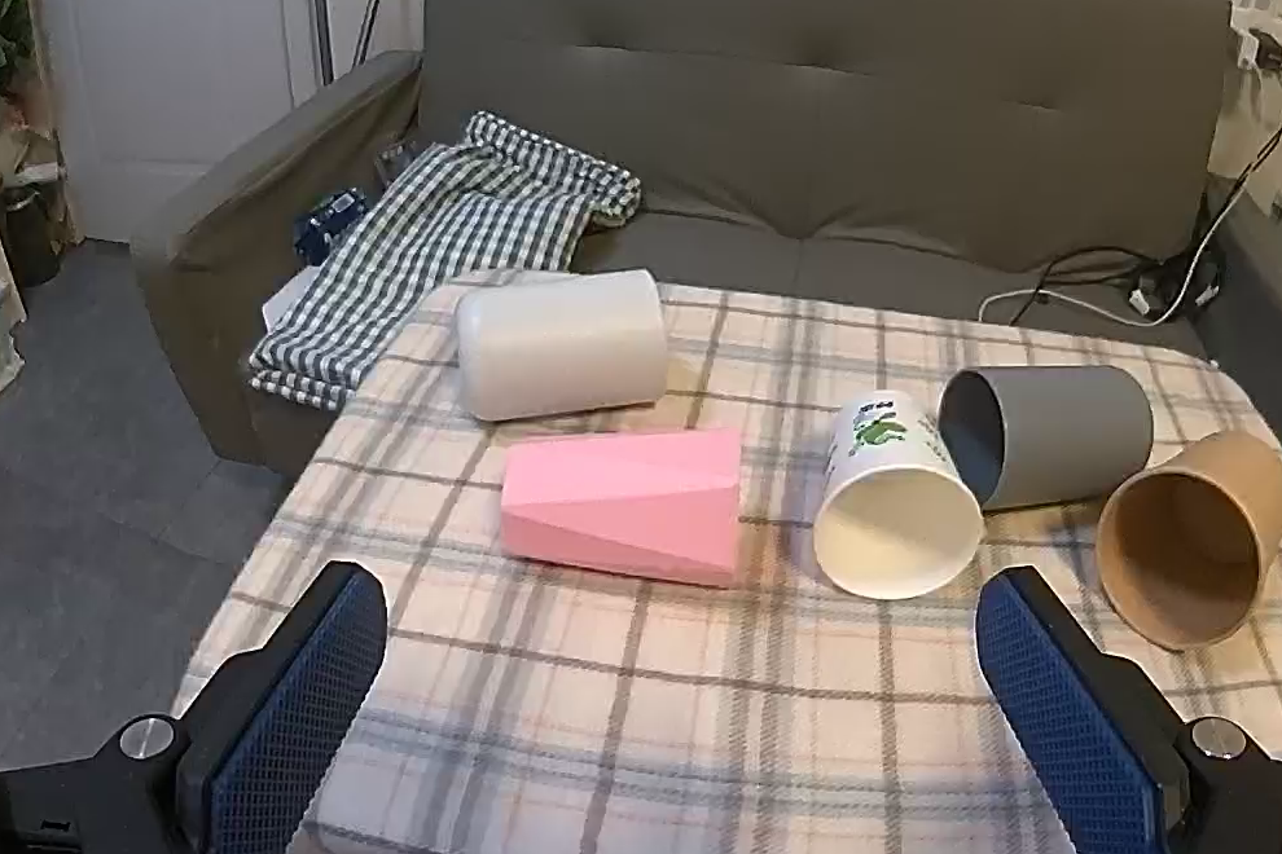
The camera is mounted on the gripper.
Query: Starting your eye at the pink faceted cup at (623,507) in the image and moving it to the brown paper cup at (1198,540), does your gaze move right or left?
Result: Right
Query: Suppose the brown paper cup at (1198,540) is pushed on its left side, camera view. Does it slide toward the pink faceted cup at (623,507)?
Result: No
